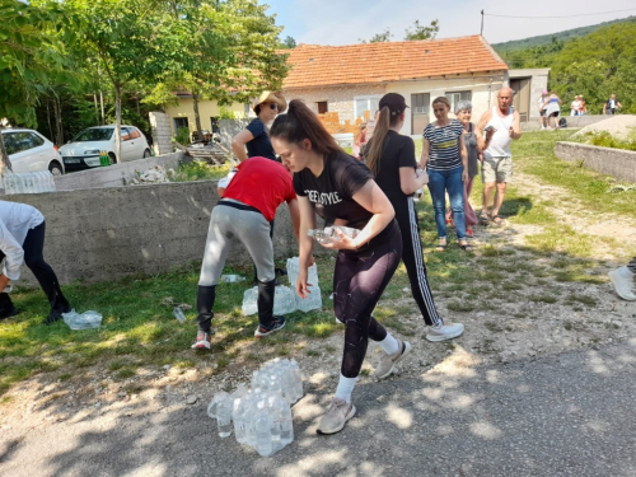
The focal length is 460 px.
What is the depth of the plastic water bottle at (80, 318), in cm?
430.9
